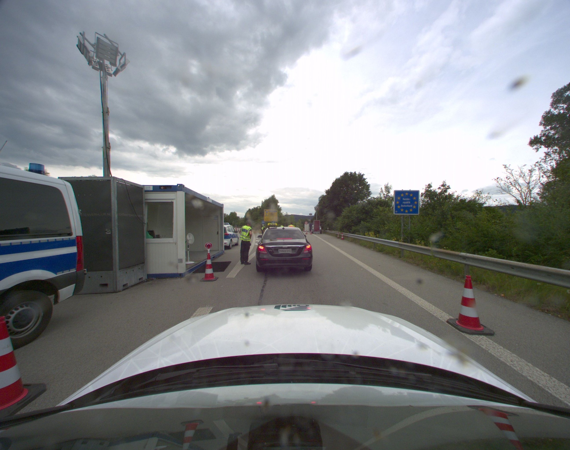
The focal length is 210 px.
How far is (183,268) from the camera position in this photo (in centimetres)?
647

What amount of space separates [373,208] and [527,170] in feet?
47.2

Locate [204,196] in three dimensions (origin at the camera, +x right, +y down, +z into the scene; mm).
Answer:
(-3453, -1092, 8761)

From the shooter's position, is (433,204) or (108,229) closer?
(108,229)

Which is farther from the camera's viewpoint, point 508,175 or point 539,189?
point 508,175

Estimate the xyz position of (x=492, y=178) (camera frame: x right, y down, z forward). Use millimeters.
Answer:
(9772, -2124, 10268)

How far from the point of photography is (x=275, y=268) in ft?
20.4

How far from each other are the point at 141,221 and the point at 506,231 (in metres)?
11.5

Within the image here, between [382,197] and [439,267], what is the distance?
80.8ft

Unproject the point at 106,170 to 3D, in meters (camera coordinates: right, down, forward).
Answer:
(-4.74, -1.37, 5.55)

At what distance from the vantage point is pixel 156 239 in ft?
21.2

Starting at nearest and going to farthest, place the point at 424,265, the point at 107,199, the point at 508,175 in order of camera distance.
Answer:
the point at 107,199
the point at 424,265
the point at 508,175

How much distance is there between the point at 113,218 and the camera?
5.03 meters

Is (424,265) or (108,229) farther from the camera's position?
(424,265)

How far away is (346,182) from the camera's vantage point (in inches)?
1665

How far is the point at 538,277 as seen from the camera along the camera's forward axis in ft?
13.3

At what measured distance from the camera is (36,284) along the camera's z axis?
3.13 m

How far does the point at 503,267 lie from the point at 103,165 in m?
9.89

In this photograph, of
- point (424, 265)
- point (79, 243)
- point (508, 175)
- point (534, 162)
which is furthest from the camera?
point (508, 175)

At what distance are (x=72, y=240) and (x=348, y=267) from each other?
7045 mm

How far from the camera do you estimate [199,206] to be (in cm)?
1226

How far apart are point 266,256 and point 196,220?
7586mm

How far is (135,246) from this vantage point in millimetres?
5778
